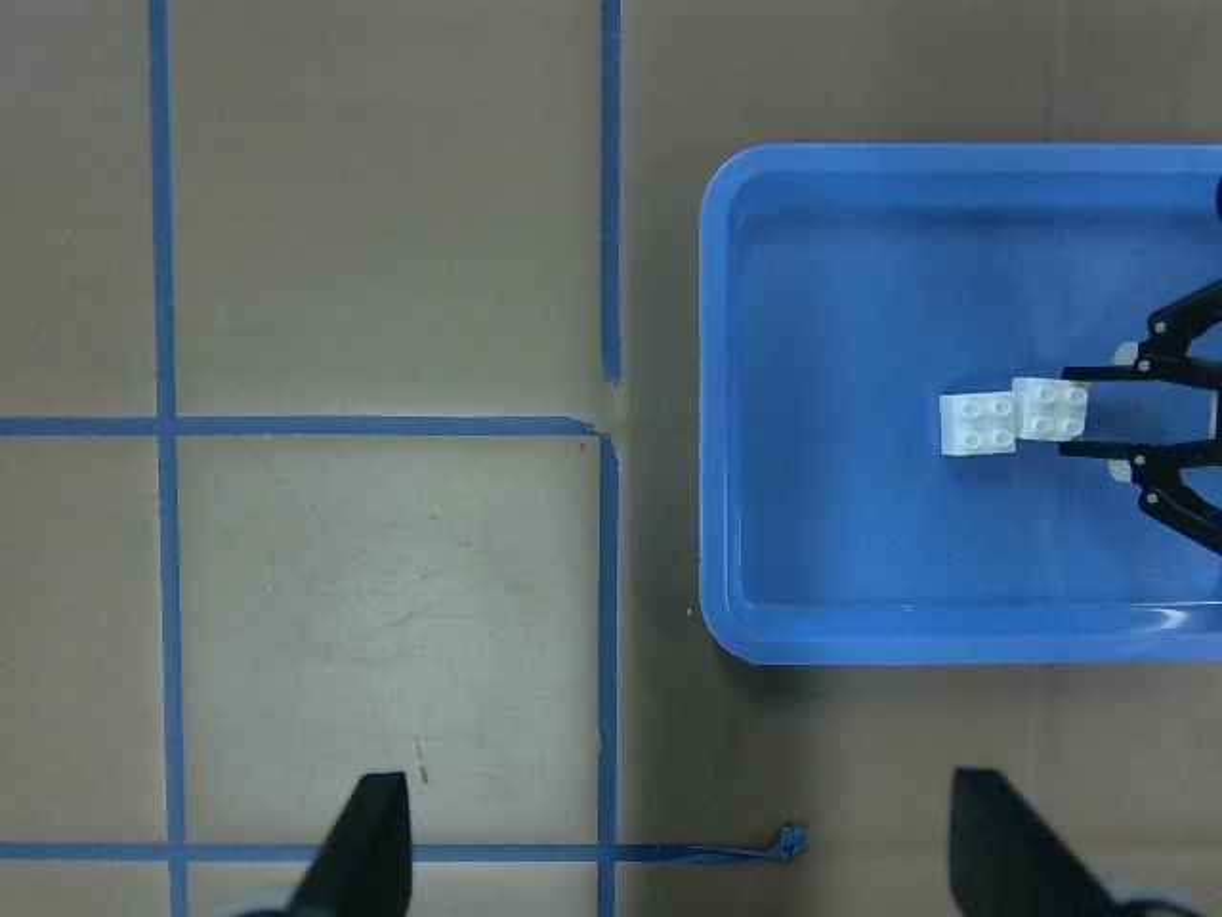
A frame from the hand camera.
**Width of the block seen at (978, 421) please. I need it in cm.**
Around 3.6 cm across.

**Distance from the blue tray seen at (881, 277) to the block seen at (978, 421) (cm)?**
9.2 cm or so.

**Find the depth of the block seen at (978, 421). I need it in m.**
I'd say 0.461 m.

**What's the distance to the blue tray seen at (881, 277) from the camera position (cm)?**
I'd estimate 47.7 cm.

